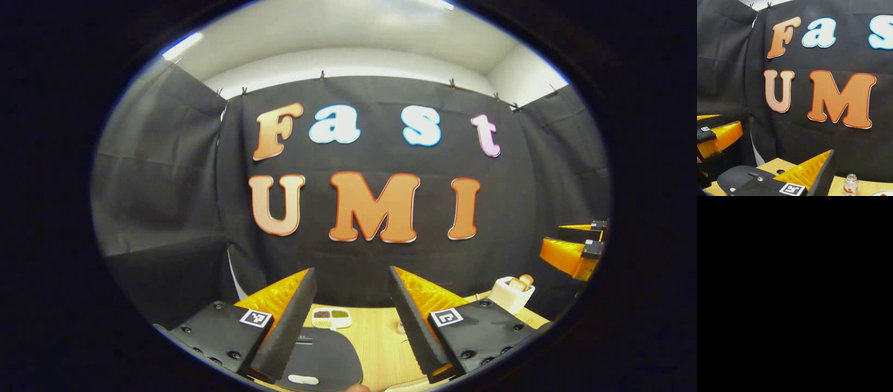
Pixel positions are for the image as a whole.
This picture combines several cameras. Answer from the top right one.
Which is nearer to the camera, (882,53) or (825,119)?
(882,53)

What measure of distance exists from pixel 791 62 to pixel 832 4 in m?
0.494

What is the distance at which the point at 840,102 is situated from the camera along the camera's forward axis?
68.2 centimetres

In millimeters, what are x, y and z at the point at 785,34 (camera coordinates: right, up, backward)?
(-105, 469, -910)

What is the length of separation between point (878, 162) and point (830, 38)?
31.45 inches

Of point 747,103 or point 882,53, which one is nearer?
point 882,53

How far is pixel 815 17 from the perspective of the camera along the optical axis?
78.4 cm

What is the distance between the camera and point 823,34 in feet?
2.441

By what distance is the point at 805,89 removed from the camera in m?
0.802

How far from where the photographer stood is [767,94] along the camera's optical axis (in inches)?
38.37

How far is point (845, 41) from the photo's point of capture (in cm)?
66.4

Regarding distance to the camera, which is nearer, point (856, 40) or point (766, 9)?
point (856, 40)

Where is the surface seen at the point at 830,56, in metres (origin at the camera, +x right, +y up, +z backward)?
(0.178, 0.247, -0.710)

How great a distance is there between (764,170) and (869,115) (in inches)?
28.84

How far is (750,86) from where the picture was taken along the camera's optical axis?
1.046m

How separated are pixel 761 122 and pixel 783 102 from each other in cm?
28.4

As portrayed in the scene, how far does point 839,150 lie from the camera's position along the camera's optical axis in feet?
2.338

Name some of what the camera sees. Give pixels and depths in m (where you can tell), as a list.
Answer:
- small bottle [850,187]: 0.445 m
- rice cooker [735,178]
